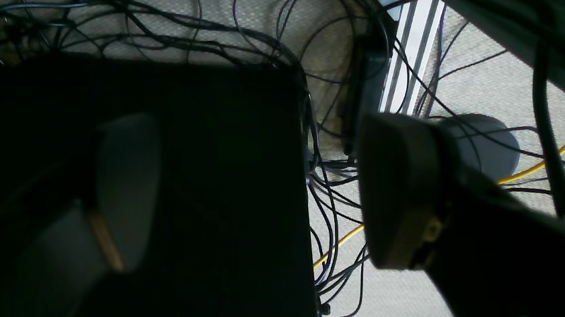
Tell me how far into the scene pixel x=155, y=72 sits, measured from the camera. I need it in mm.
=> 603
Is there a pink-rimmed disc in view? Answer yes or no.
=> No.
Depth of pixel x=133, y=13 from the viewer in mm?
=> 599
